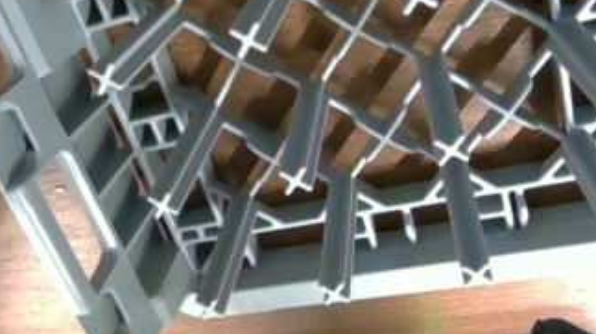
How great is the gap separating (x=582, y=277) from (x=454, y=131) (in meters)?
0.18

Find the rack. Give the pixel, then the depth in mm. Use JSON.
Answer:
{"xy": [266, 74], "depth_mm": 287}

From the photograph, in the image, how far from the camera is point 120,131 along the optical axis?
12.29 inches

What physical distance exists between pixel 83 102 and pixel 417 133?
0.17m

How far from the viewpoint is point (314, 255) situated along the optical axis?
1.102ft

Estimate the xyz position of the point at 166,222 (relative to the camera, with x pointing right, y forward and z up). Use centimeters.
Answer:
(-7.4, 33.3, -3.1)

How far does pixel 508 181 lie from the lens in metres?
0.30

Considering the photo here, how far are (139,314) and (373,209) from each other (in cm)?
12.9

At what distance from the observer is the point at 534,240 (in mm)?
306

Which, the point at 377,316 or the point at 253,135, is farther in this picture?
the point at 377,316

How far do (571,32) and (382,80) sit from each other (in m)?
0.08

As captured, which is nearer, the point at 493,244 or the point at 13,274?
the point at 493,244

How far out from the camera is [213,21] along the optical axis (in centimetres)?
28.3

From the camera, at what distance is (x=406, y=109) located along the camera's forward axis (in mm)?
296

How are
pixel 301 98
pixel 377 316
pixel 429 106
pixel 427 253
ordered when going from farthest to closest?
pixel 377 316, pixel 427 253, pixel 301 98, pixel 429 106

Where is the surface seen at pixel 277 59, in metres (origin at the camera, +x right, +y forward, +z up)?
(-0.010, 0.291, 0.053)

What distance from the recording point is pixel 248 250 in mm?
338

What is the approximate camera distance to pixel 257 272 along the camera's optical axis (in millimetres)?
340
